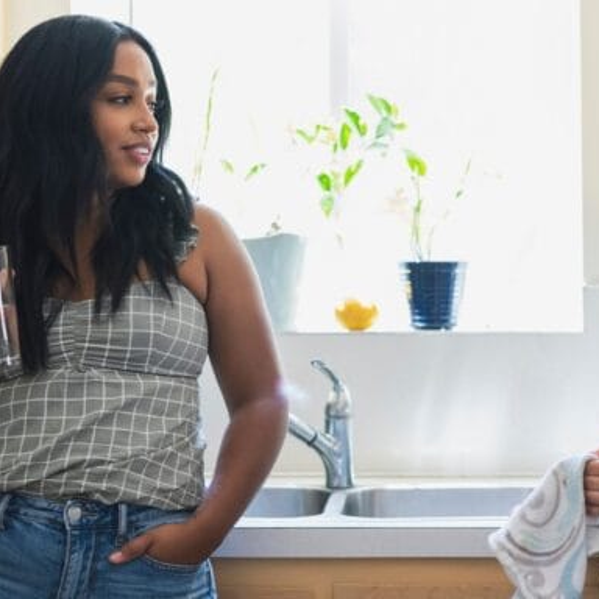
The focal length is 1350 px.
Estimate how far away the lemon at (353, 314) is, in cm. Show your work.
Opposite edges: (333, 312), (379, 312)
True span ≈ 9.0 cm
Span in pixels = 379 − 333 = 46 px
Distance from the camera = focal length × true span ÷ span in pixels = 1350 × 9.0 ÷ 46 = 264.1 cm
